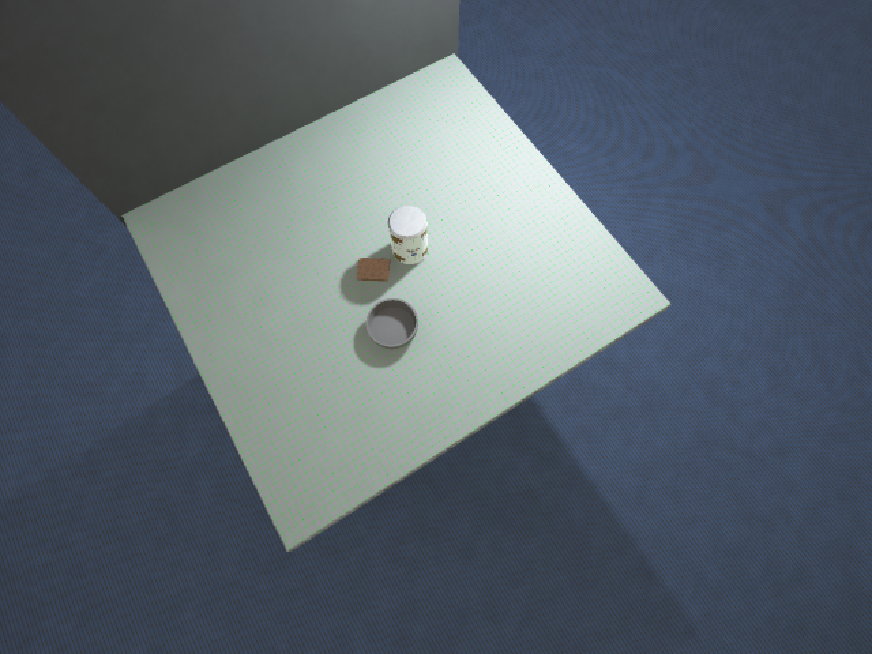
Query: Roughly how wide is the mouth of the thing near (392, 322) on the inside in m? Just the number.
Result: 0.092
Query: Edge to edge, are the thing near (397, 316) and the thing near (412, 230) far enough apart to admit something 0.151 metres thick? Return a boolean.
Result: false
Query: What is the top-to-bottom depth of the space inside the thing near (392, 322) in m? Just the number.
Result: 0.026
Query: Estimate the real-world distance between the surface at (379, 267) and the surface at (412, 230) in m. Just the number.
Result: 0.126
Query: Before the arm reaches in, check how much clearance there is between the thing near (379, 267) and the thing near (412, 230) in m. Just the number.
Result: 0.011
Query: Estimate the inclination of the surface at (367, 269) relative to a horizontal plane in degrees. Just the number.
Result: 0
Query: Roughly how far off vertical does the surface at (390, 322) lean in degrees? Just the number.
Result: 90
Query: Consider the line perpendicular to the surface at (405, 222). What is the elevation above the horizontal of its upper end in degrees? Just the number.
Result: 90
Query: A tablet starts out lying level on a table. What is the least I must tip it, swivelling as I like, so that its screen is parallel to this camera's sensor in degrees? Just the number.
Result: 21
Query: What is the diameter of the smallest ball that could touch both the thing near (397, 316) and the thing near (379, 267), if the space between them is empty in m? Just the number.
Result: 0.052
